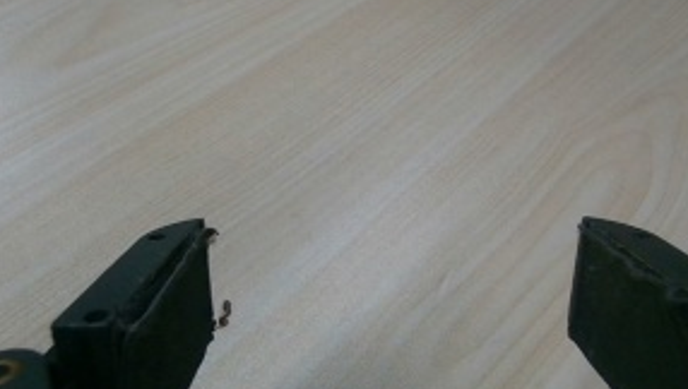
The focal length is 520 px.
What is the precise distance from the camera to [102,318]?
6.7cm

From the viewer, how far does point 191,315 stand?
0.086 meters

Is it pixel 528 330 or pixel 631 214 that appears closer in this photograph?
pixel 528 330

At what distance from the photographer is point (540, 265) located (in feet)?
0.518

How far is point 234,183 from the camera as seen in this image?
17.0 cm

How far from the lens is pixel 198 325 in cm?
8.9

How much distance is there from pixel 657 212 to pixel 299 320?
0.410ft

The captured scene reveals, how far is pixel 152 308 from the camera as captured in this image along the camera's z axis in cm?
7.2

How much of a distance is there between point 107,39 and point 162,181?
79mm

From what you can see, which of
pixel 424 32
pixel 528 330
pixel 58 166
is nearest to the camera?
pixel 528 330

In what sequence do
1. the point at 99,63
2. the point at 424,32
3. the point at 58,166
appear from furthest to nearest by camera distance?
the point at 424,32, the point at 99,63, the point at 58,166

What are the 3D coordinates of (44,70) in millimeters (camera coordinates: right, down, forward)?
(-112, -46, 197)

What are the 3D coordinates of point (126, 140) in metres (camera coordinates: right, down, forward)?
(-0.074, -0.018, 0.179)

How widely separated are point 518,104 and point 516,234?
61 mm

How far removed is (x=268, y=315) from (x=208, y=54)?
11.5cm

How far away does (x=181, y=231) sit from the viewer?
92mm

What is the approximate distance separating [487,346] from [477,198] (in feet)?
0.169

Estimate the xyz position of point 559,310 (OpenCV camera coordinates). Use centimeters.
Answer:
(6.2, 3.4, 14.9)

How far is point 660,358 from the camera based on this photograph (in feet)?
0.232

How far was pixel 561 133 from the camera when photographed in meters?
0.193

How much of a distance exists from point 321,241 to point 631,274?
96 mm

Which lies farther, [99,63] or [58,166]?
[99,63]

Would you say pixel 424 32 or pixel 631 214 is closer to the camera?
pixel 631 214
